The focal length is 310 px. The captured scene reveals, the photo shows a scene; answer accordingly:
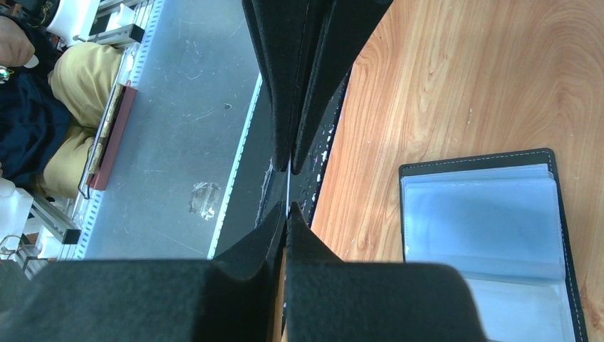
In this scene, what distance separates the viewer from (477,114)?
9.39 inches

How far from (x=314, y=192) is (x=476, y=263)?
152 millimetres

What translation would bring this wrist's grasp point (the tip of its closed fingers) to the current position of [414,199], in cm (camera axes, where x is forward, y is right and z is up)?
(9.2, 9.6, -0.5)

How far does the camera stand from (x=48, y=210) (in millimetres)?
676

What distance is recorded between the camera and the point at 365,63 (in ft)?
1.010

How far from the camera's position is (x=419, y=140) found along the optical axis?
0.852 ft

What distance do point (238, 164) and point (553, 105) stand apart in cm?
30.3

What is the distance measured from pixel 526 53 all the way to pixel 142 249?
0.513 m

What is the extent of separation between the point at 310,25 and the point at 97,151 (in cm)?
58.5

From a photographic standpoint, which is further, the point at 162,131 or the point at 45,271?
the point at 162,131

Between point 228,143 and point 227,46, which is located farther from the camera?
point 227,46

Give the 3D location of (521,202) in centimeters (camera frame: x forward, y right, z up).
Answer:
(20.1, 14.7, -2.2)

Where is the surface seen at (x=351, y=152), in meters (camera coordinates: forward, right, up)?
(0.295, 0.050, 0.016)

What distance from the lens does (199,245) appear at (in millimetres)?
387

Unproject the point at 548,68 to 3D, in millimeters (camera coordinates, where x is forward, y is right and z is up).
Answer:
(218, 179, 72)

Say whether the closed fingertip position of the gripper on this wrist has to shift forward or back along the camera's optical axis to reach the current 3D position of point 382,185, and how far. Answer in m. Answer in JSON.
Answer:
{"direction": "forward", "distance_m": 0.121}

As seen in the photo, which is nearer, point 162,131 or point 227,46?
point 227,46

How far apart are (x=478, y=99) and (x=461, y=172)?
6.3cm

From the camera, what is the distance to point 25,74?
2.610ft

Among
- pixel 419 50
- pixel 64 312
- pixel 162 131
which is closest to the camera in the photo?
pixel 64 312

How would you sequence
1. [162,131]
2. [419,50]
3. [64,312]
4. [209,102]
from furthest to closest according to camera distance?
[162,131], [209,102], [419,50], [64,312]

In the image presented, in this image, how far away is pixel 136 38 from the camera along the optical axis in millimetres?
625

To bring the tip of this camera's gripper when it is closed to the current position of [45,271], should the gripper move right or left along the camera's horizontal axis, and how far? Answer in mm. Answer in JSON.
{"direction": "left", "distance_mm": 22}

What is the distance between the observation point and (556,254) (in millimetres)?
187

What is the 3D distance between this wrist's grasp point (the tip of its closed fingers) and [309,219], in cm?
16.1

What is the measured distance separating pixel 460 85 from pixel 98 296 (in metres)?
0.280

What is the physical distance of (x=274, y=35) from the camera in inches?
3.30
